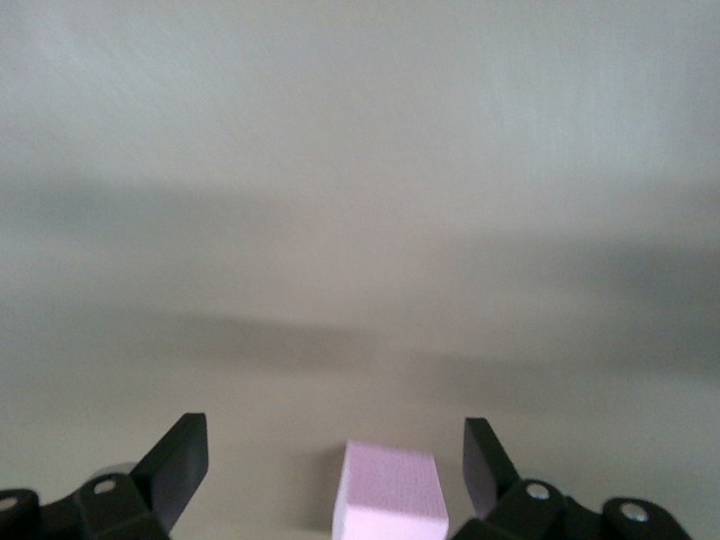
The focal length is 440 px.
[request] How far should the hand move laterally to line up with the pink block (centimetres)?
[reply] right: 2.6
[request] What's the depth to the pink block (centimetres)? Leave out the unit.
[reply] 25.2
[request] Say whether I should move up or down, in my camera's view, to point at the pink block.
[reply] down
